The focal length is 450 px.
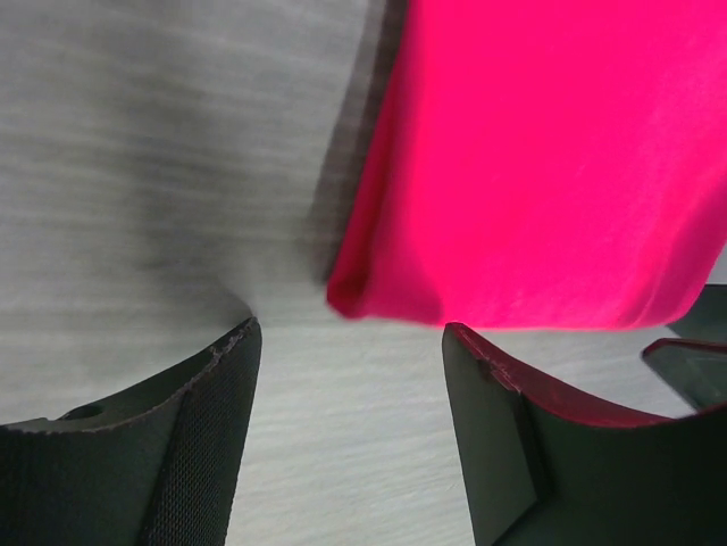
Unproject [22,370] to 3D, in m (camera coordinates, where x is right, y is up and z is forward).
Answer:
(-0.097, -0.027, 0.124)

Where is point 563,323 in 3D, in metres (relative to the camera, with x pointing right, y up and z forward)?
(0.090, -0.022, 0.201)

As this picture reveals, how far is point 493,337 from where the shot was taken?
21.5 centimetres

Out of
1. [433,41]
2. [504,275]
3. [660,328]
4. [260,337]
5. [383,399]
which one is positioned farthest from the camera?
[660,328]

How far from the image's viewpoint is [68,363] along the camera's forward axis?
0.129 m

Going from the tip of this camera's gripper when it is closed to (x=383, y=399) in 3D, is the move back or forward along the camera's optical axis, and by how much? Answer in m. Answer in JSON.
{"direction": "forward", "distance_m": 0.050}

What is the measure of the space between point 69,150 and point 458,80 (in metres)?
0.108

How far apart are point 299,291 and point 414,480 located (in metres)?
0.144

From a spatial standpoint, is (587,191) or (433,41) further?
(587,191)

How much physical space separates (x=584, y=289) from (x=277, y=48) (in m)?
0.159

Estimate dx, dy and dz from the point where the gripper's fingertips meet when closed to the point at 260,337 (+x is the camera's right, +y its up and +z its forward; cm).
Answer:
(-3.2, -0.3, 0.3)

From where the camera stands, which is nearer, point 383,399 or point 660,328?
point 383,399

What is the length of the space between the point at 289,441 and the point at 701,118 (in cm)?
22.0

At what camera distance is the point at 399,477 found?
0.759ft

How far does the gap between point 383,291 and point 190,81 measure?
0.083 metres

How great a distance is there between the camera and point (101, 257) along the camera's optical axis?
0.121 m

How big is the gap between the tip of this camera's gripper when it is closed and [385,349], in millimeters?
40

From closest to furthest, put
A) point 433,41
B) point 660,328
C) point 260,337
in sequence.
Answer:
point 433,41 → point 260,337 → point 660,328

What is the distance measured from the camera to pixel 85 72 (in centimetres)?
10.2

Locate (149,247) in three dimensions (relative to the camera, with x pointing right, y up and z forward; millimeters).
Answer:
(-61, 8, 125)

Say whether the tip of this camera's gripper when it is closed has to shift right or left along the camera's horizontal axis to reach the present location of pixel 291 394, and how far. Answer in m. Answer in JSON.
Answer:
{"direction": "left", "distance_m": 0.025}

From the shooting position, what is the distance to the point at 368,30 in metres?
0.126

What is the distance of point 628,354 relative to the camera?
288mm

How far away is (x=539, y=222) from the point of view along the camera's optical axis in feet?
0.565

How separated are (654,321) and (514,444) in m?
0.188

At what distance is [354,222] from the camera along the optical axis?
0.483ft
